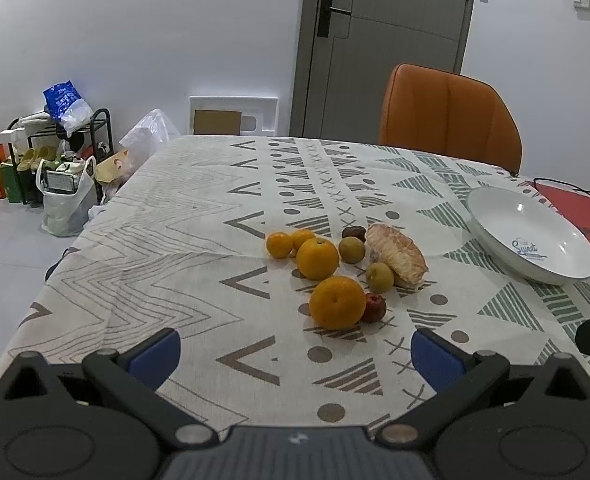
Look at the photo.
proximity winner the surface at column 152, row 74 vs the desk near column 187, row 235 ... The desk near column 187, row 235.
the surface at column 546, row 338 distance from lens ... 270 mm.
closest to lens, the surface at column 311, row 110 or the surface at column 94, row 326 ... The surface at column 94, row 326.
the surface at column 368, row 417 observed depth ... 207 mm.
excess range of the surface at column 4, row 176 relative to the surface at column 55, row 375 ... 1497 mm.
